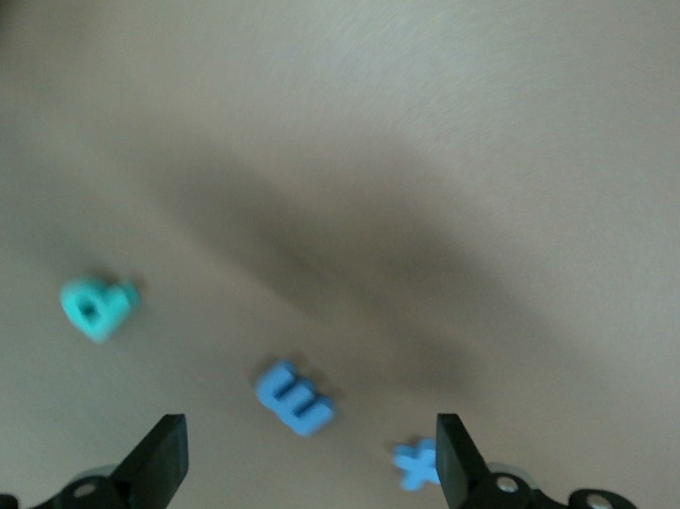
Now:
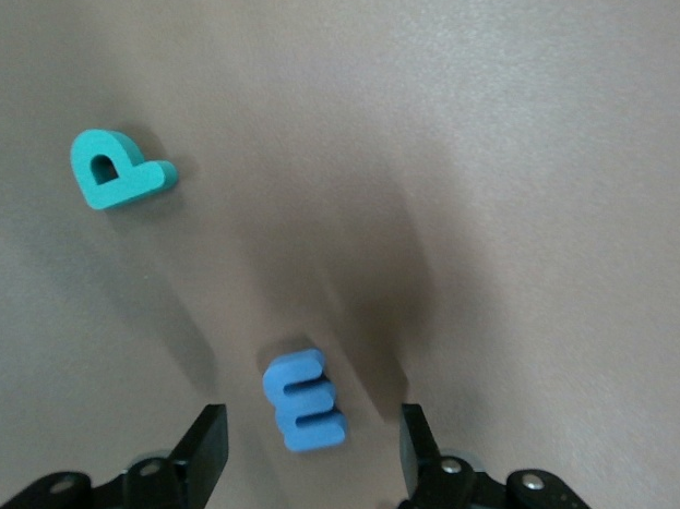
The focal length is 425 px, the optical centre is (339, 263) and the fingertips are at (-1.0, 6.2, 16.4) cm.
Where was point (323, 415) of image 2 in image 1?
[310, 402]
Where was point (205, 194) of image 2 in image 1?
[161, 295]
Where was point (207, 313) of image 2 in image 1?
[197, 358]
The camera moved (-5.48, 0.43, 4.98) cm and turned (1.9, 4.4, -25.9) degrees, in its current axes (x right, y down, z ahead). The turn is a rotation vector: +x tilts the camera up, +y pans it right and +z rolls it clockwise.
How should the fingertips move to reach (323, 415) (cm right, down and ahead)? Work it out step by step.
In image 1: (310, 402)
Lens distortion: small
With the camera's turn undone = (310, 402) rotated by (-1.9, -4.4, 25.9) degrees = (215, 385)
Disparity in x = 215 − 323 = -108 px
Pixels from centre = 215 − 339 = -124 px
Depth = (focal length × move right − pixels from centre × move ahead) ÷ disparity = (425 × (-5.48) − (-124) × 4.98) ÷ (-108) = (-2329 − (-617.52)) ÷ (-108) = -1711.48 ÷ (-108) = 15.8 cm
Right of the camera = (x − centre x) × depth ÷ focal length = (323 − 339) × 15.8 ÷ 425 = -0.6 cm
Down from the camera = (y − centre y) × depth ÷ focal length = (415 − 263) × 15.8 ÷ 425 = 5.7 cm
From the fingertips = (right, down, depth) − fingertips = (-0.6, 5.7, 15.8) − (-1.0, 6.2, 16.4) = (0.4, -0.5, -0.6) cm
Is that point where the fingertips would close? yes
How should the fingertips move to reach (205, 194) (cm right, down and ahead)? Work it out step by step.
In image 1: (161, 295)
Lens distortion: small
With the camera's turn undone = (161, 295) rotated by (-1.9, -4.4, 25.9) degrees = (123, 219)
Disparity in x = 123 − 205 = -82 px
Pixels from centre = 123 − 339 = -216 px
Depth = (focal length × move right − pixels from centre × move ahead) ÷ disparity = (425 × (-5.48) − (-216) × 4.98) ÷ (-82) = (-2329 − (-1075.68)) ÷ (-82) = -1253.32 ÷ (-82) = 15.3 cm
Right of the camera = (x − centre x) × depth ÷ focal length = (205 − 339) × 15.3 ÷ 425 = -4.8 cm
Down from the camera = (y − centre y) × depth ÷ focal length = (194 − 263) × 15.3 ÷ 425 = -2.5 cm
From the fingertips = (right, down, depth) − fingertips = (-4.8, -2.5, 15.3) − (-1.0, 6.2, 16.4) = (-3.8, -8.7, -1.1) cm
Is that point where the fingertips would close? no
